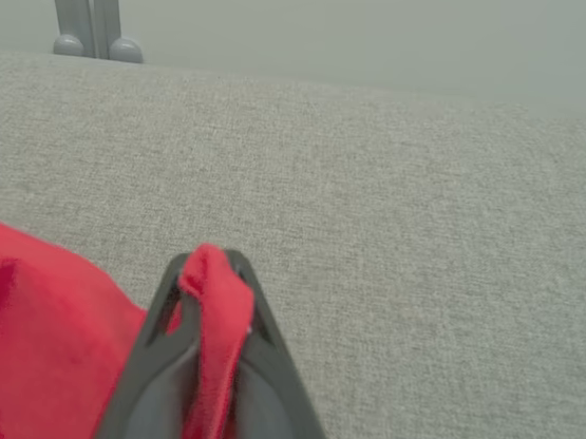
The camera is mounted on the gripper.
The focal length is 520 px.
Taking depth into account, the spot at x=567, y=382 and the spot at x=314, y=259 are 0.092 metres apart.
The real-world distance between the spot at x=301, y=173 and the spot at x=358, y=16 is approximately 0.400 metres.
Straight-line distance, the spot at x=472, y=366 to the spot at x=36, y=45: 0.616 metres.
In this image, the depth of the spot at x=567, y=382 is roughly 0.191 metres.
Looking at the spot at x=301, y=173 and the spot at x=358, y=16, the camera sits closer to the spot at x=301, y=173.
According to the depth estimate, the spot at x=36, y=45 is 0.598 metres from the camera.
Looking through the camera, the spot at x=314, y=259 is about 0.208 metres away.
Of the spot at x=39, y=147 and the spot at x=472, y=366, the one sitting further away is the spot at x=39, y=147.
